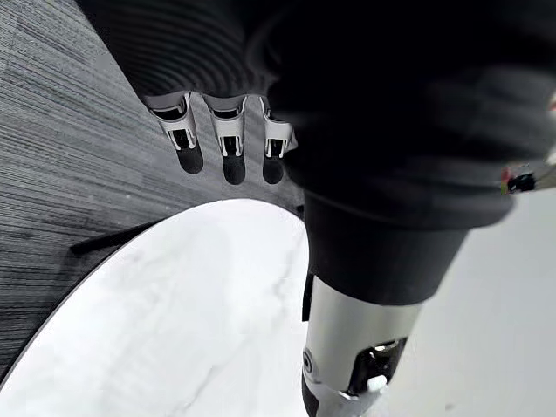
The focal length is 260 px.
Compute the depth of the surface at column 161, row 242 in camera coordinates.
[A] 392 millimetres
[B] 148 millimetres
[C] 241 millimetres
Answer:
C
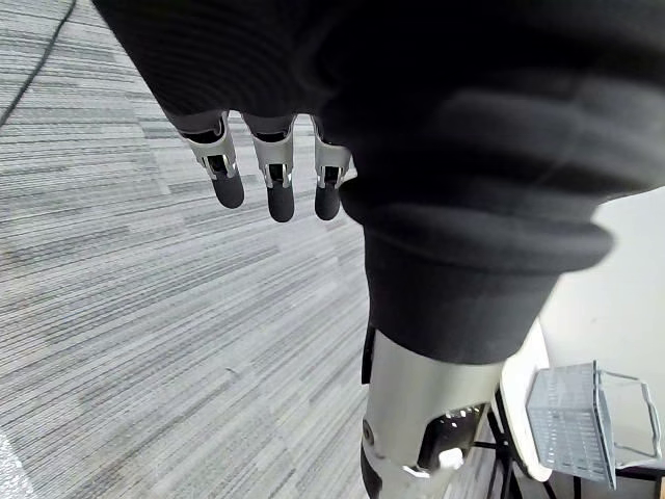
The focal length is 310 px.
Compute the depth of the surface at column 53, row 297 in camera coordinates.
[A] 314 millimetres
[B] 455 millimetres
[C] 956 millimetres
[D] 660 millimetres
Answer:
B
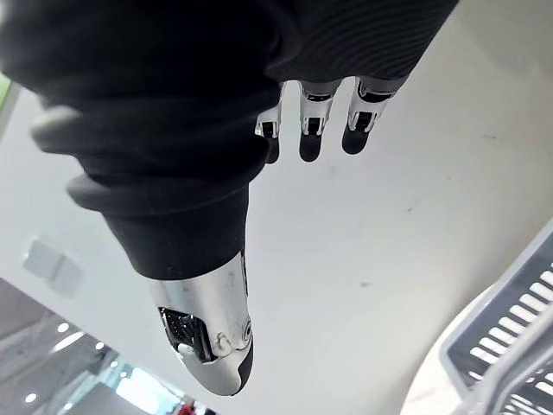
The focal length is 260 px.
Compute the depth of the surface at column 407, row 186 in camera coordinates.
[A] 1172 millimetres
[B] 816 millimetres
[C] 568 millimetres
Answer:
C
